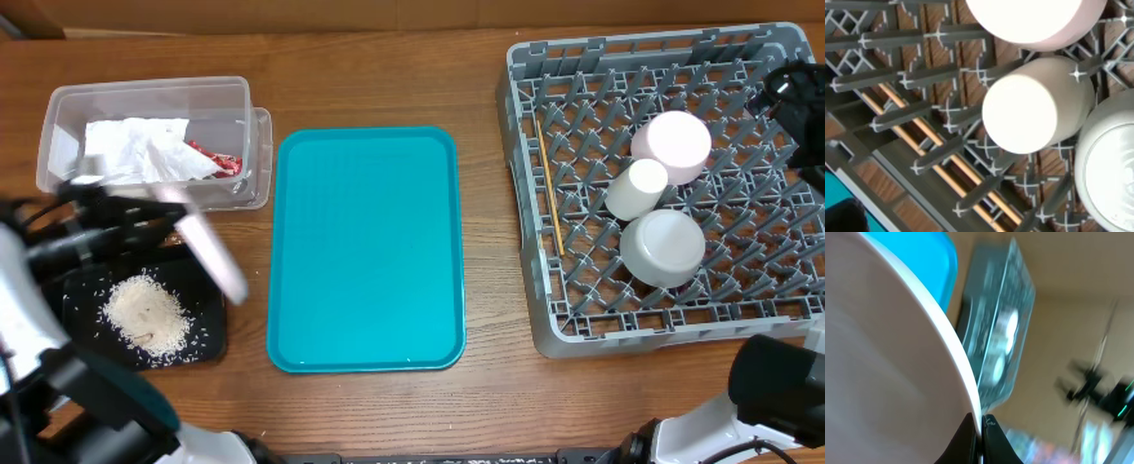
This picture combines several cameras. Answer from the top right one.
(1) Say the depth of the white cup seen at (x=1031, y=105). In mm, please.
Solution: 287
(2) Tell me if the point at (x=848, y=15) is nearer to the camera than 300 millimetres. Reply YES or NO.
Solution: NO
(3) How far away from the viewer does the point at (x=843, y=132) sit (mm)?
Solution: 433
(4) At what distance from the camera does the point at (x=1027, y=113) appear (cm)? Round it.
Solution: 29
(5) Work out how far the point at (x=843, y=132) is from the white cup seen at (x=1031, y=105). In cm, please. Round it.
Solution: 22
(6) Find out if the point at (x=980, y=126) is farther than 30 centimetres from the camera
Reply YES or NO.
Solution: YES
